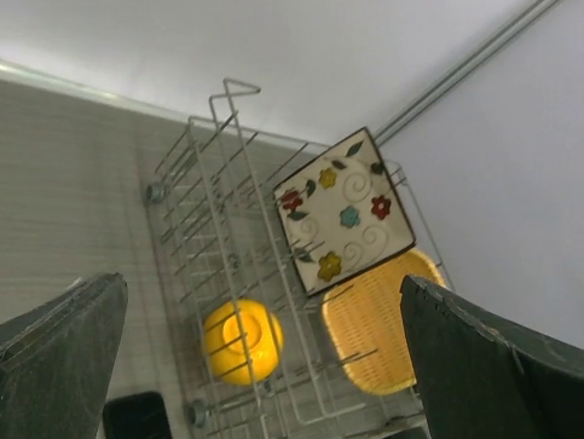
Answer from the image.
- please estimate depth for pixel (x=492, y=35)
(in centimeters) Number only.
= 96.0
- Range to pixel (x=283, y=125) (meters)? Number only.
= 1.048
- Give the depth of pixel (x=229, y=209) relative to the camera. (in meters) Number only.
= 0.833
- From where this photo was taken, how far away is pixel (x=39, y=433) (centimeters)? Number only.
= 8.9
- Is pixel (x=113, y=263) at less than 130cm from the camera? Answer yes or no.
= yes
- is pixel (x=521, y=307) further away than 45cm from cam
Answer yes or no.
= yes
